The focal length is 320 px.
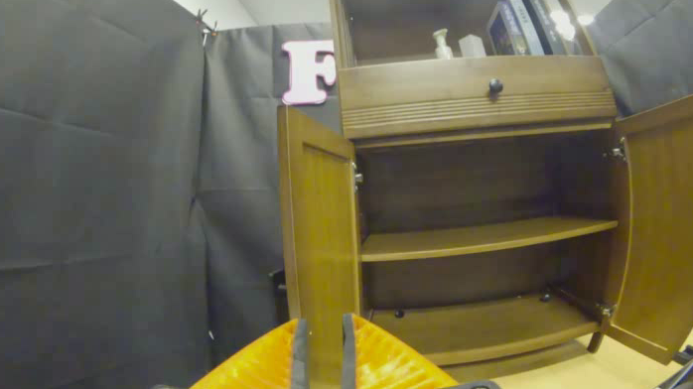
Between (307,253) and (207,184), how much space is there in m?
1.137

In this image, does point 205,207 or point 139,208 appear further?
point 205,207

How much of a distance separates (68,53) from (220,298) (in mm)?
1351

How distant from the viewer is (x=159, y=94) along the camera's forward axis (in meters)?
1.089

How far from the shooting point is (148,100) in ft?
3.369

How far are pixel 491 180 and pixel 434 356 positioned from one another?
596 millimetres

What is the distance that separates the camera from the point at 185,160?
1.227m

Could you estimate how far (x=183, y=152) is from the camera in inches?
47.91

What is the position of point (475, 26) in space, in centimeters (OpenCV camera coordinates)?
(48.3, -66.8, 92.9)

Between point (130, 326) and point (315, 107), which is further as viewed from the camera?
point (315, 107)

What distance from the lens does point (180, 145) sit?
120.0 cm

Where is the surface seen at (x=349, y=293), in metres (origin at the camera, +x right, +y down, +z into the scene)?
(0.009, 0.205, 0.554)

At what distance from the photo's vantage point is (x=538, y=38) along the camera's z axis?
69.8cm

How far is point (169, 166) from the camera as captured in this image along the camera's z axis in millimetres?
1129

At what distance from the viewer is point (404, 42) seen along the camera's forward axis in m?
0.945

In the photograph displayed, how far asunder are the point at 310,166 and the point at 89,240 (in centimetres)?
84.4

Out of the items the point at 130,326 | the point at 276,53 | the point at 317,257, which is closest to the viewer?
the point at 317,257
